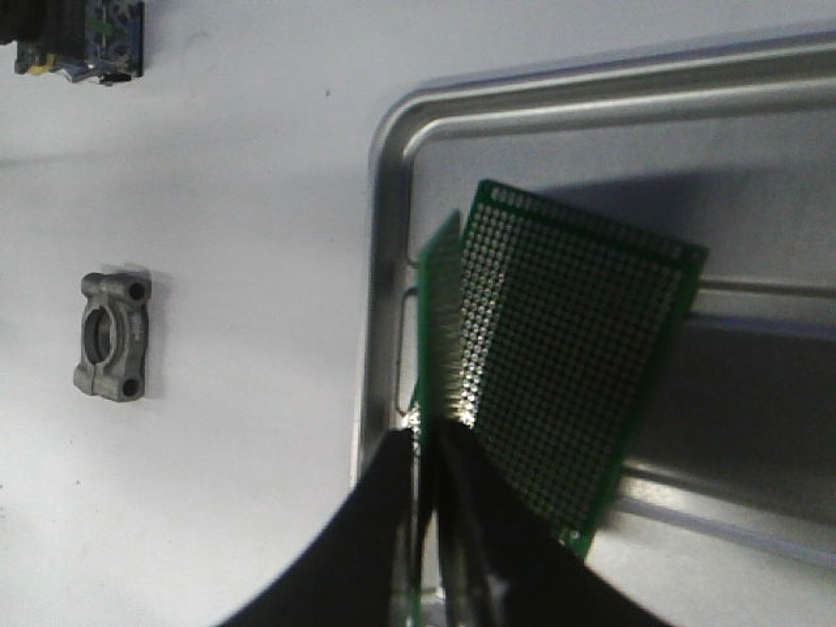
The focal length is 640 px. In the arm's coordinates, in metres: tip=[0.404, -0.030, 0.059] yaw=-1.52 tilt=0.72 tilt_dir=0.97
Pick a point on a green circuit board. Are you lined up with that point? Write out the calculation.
Green circuit board: at (443, 354)
Going straight down, the gripper lands at: (548, 435)
Error right in the image ~ -0.001 m
Error up in the image ~ 0.022 m
Image right, in the arm's axes = (cos(yaw), sin(yaw)) = (cos(-1.52), sin(-1.52)) = (0.051, -0.999)
Image up, in the arm's axes = (-sin(yaw), cos(yaw)) = (0.999, 0.051)
Move = error right * image right + error up * image up = -0.001 * (0.051, -0.999) + 0.022 * (0.999, 0.051) = (0.022, 0.002) m
Goal = tip + move = (0.404, -0.030) + (0.022, 0.002) = (0.426, -0.028) m
Length of the move = sqrt(0.022**2 + 0.002**2) = 0.022 m
Lined up (within 0.02 m)? 0.022 >= 0.02, so no
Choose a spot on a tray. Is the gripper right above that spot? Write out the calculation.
Tray: at (388, 261)
Going straight down, the gripper lands at: (548, 435)
Error right in the image ~ -0.048 m
Error up in the image ~ 0.046 m
Image right, in the arm's axes = (cos(yaw), sin(yaw)) = (cos(-1.52), sin(-1.52)) = (0.051, -0.999)
Image up, in the arm's axes = (-sin(yaw), cos(yaw)) = (0.999, 0.051)
Move = error right * image right + error up * image up = -0.048 * (0.051, -0.999) + 0.046 * (0.999, 0.051) = (0.044, 0.050) m
Goal = tip + move = (0.404, -0.030) + (0.044, 0.050) = (0.448, 0.020) m
Length of the move = sqrt(0.044**2 + 0.050**2) = 0.067 m
Lined up (within 0.02 m)? 0.067 >= 0.02, so no
